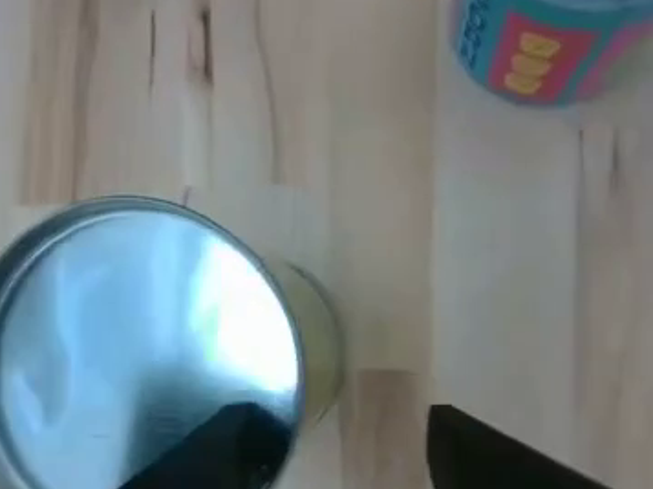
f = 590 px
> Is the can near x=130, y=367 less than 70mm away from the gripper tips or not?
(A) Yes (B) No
A
